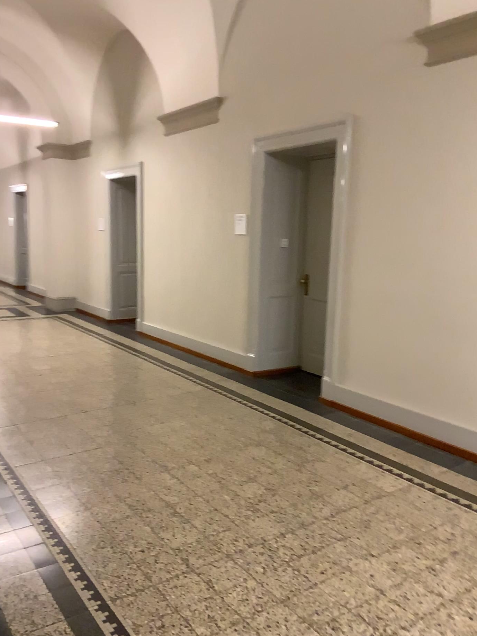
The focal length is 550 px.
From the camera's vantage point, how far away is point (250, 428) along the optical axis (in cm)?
440

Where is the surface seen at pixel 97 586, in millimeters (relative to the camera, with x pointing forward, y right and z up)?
(2414, -617, -1175)

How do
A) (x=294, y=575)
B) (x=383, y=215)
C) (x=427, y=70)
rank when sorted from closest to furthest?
(x=294, y=575) < (x=427, y=70) < (x=383, y=215)

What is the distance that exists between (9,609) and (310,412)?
9.92 ft

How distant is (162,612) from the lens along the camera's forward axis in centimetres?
228

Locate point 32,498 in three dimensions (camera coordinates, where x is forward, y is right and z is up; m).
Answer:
(3.17, -1.19, -1.04)

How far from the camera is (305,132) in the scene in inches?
194

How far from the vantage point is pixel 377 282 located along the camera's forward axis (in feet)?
14.9

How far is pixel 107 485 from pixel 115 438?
774 mm

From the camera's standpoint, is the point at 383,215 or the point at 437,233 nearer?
the point at 437,233

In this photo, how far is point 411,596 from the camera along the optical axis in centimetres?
241

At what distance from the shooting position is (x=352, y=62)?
15.1ft

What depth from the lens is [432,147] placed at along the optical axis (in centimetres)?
402

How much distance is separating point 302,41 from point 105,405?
3721 mm

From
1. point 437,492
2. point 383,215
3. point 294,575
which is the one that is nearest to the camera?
point 294,575

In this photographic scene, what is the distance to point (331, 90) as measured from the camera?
188 inches

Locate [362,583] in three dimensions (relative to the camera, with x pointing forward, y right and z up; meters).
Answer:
(2.49, 0.56, -1.20)

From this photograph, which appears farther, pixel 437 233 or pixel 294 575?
pixel 437 233

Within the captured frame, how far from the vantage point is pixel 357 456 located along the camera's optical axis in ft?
12.8

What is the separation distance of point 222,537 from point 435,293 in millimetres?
2382

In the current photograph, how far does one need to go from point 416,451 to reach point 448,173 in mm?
2010

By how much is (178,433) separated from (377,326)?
184cm

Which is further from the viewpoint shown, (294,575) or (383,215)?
(383,215)
